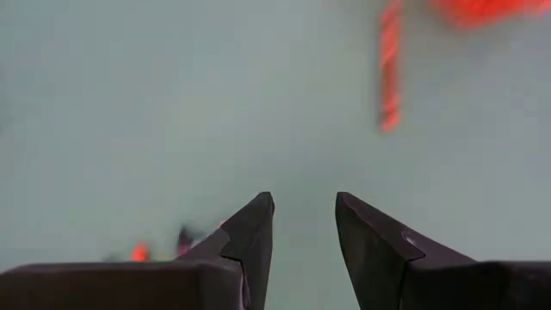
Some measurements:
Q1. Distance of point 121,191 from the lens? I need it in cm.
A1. The camera is 20.6 centimetres from point 121,191.

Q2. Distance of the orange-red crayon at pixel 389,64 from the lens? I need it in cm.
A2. The camera is 23.8 centimetres from the orange-red crayon at pixel 389,64.

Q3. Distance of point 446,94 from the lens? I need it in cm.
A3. The camera is 24.3 centimetres from point 446,94.

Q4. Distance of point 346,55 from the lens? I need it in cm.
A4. The camera is 23.4 centimetres from point 346,55.

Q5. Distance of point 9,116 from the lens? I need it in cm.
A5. The camera is 20.0 centimetres from point 9,116.

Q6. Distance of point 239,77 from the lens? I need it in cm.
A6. The camera is 22.3 centimetres from point 239,77.

